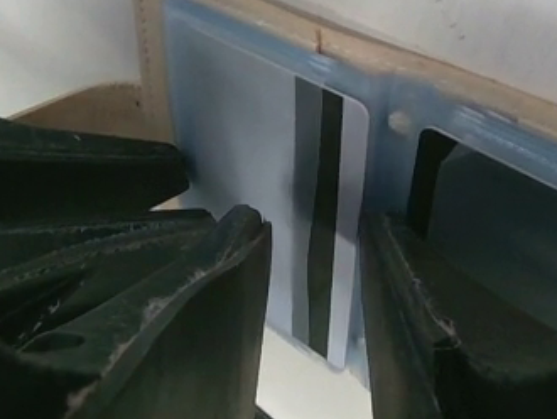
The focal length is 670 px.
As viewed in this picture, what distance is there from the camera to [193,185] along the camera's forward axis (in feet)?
0.63

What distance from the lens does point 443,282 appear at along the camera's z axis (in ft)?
0.31

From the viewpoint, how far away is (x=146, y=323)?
8.3 centimetres

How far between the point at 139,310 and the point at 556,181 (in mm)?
77

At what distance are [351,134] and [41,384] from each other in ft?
0.36

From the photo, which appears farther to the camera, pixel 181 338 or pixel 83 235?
pixel 83 235

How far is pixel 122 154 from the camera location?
17.2 centimetres

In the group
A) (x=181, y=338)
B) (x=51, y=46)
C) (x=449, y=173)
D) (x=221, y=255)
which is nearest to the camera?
(x=181, y=338)

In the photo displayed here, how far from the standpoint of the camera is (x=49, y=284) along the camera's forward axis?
147 millimetres

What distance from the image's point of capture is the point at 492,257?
0.442 ft

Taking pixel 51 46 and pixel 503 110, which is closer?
pixel 503 110

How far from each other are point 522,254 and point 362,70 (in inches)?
1.93

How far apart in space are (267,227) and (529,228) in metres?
0.06

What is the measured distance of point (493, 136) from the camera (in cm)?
12.3

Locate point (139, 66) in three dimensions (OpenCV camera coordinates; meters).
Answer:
(-0.040, -0.041, 0.189)

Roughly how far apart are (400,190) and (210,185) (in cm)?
6.5

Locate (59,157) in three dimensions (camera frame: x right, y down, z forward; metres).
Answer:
(-0.052, -0.013, 0.162)

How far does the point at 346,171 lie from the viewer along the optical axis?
0.15 meters

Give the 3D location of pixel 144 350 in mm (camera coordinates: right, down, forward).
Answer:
(-14, 14, 71)

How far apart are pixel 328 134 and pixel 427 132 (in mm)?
25

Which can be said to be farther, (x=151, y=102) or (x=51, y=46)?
(x=51, y=46)

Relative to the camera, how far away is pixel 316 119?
147mm

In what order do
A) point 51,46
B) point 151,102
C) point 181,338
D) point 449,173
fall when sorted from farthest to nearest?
point 51,46 → point 151,102 → point 449,173 → point 181,338
